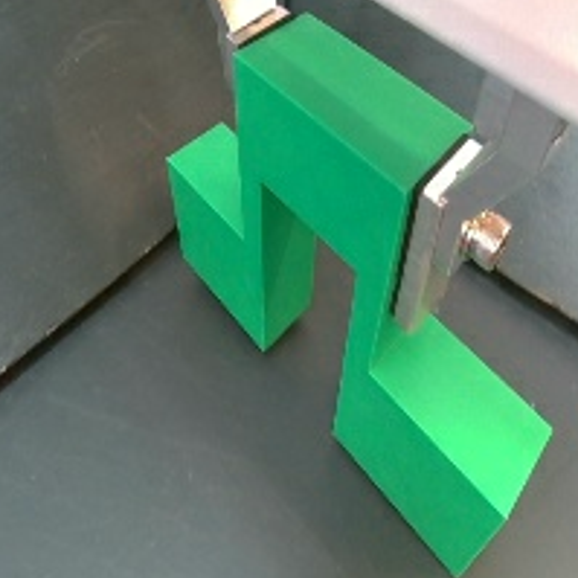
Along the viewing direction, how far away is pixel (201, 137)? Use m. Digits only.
0.214
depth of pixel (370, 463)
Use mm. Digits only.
171
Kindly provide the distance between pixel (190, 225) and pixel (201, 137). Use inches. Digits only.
1.2
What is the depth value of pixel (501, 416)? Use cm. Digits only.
14.4
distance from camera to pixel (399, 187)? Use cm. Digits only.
11.1
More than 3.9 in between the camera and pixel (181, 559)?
Yes
